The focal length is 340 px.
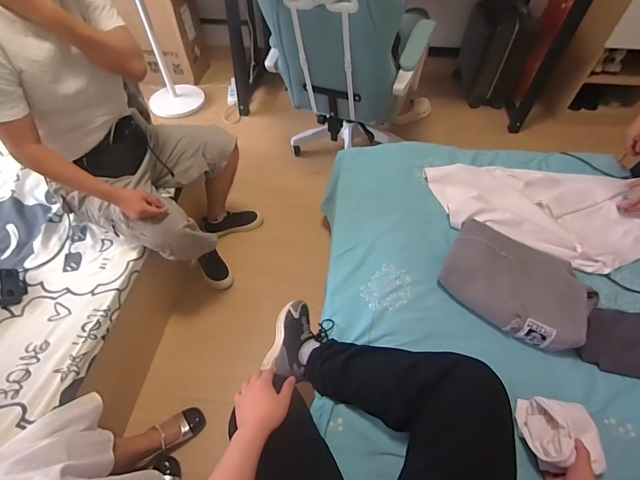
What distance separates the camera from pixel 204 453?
41.92 inches

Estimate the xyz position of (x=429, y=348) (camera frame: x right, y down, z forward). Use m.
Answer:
(0.275, 0.272, 0.856)

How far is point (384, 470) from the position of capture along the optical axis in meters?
0.682

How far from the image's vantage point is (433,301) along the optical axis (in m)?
0.929

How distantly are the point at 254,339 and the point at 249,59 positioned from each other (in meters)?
2.020

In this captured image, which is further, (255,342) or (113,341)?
(255,342)

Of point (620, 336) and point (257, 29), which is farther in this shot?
point (257, 29)

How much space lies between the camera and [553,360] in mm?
833

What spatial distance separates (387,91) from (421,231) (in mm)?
702

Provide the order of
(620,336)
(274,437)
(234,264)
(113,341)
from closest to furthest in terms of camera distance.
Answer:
(274,437) < (620,336) < (113,341) < (234,264)

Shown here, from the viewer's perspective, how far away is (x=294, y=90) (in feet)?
5.343

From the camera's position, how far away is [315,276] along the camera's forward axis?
1374mm

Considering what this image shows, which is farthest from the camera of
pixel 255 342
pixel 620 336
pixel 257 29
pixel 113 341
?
pixel 257 29

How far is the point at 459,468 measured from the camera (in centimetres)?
59.2

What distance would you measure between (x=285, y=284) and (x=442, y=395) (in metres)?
0.855

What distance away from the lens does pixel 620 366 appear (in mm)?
833

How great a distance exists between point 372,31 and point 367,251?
761 millimetres

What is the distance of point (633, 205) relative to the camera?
1.188 meters

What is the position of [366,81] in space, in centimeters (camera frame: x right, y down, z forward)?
(18.8, -64.5, 142.5)

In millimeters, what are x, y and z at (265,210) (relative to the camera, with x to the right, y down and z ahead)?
(-272, -146, 1712)

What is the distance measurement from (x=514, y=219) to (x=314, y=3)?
3.213 ft

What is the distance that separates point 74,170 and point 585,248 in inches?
58.34

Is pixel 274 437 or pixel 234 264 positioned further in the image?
pixel 234 264
